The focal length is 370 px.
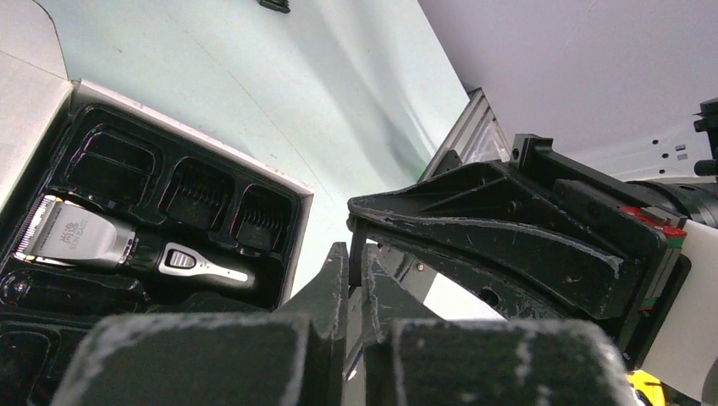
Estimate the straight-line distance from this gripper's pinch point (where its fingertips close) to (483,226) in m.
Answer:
0.053

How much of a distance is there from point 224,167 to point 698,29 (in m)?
0.712

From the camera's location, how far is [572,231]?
0.135 metres

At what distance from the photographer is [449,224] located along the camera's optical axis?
6.25 inches

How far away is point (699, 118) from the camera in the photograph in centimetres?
41.0

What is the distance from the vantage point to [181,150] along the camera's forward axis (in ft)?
0.961

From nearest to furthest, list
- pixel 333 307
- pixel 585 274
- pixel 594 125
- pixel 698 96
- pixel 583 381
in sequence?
1. pixel 583 381
2. pixel 333 307
3. pixel 585 274
4. pixel 698 96
5. pixel 594 125

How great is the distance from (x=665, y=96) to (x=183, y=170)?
0.767m

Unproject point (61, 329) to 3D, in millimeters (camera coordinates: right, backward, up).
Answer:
(-211, -254, -89)

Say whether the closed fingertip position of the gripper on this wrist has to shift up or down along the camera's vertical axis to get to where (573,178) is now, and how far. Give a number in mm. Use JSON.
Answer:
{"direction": "up", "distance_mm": 30}

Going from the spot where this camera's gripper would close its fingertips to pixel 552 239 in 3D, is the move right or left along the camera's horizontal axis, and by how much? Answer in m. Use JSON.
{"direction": "right", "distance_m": 0.070}

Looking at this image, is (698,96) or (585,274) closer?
(585,274)

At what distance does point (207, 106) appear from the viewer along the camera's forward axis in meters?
0.369

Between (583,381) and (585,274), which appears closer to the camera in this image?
(583,381)

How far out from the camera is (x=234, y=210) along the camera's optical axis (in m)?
0.318

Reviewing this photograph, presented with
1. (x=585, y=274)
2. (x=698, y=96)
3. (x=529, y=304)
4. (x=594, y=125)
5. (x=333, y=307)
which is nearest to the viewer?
(x=333, y=307)

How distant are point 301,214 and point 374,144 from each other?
21.1cm

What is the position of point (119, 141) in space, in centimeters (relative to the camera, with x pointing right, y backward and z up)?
(-18.0, -26.9, 4.6)

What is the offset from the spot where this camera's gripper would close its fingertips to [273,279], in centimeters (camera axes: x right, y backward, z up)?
(-8.0, -18.8, -5.2)

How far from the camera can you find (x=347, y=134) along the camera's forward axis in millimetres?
498

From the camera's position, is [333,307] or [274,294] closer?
[333,307]

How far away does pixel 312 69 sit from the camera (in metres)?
0.472

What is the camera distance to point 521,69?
0.716 meters

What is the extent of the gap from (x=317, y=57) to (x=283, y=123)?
0.380 ft

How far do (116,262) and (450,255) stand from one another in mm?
234

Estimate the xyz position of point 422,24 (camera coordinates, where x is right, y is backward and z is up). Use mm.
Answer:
(111, -666, 330)

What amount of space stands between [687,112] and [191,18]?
77.9 cm
